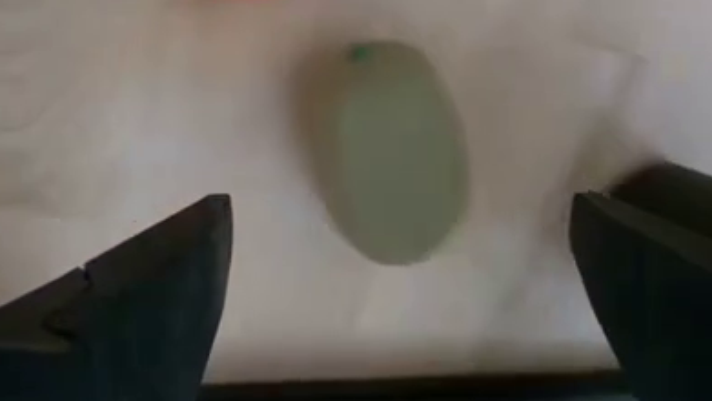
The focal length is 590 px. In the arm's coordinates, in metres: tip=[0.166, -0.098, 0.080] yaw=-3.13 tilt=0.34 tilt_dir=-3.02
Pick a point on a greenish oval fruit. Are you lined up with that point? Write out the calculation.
Greenish oval fruit: at (390, 152)
Going straight down, the gripper lands at: (283, 89)
Error right in the picture ≈ 0.022 m
Error up in the picture ≈ -0.010 m
Picture right, in the arm's axes = (cos(yaw), sin(yaw)) = (cos(-3.13), sin(-3.13)) = (-1.000, -0.012)
Picture up, in the arm's axes = (-sin(yaw), cos(yaw)) = (0.012, -1.000)
Move = error right × picture right + error up × picture up = 0.022 × (-1.000, -0.012) + (-0.010) × (0.012, -1.000) = (-0.022, 0.010) m
Target = tip + move = (0.166, -0.098) + (-0.022, 0.010) = (0.144, -0.088) m
Length of the move = √((-0.022)² + 0.010²) = 0.024 m
Lined up (within 0.02 m)? 0.024 ≥ 0.02, so no
